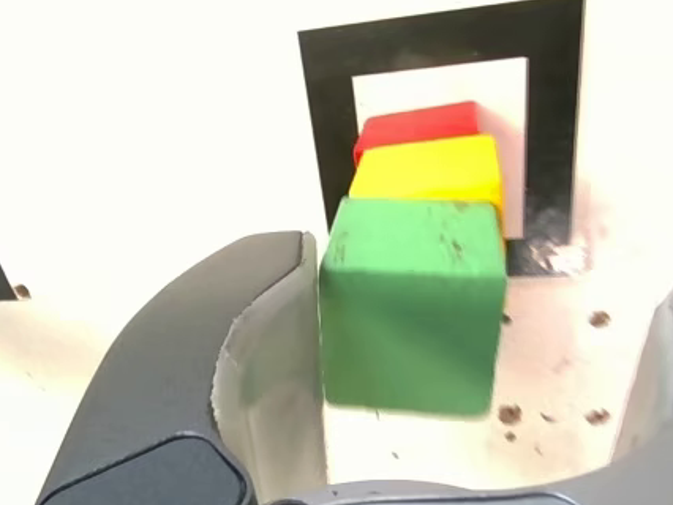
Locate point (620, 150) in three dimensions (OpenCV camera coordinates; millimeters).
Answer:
(103, -37, 232)

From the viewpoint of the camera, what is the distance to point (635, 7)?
210mm

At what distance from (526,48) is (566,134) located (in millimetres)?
35

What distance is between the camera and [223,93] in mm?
244

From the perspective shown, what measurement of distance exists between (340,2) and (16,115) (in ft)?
0.483

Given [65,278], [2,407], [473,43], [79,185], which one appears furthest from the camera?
[2,407]

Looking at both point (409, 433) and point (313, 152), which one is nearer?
point (313, 152)

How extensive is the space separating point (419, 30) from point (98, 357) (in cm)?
22.8

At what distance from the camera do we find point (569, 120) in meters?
0.230

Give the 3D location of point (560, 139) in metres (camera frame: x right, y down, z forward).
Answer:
(0.082, -0.041, 0.234)

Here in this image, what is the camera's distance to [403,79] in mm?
232

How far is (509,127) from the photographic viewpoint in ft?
0.768

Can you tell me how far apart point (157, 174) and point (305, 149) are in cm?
6.7

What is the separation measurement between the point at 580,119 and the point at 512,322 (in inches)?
3.57

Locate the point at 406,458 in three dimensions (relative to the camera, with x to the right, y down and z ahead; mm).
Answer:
(37, 109, 321)

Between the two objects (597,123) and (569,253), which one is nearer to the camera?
(597,123)

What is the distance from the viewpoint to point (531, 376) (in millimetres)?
284

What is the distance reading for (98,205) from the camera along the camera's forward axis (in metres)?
0.277

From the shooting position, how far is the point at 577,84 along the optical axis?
0.224m

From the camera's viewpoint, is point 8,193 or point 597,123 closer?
point 597,123

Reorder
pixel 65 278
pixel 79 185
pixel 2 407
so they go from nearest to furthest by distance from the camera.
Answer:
pixel 79 185 → pixel 65 278 → pixel 2 407

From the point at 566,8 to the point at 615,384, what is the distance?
0.163 meters

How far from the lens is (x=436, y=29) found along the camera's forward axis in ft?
0.729
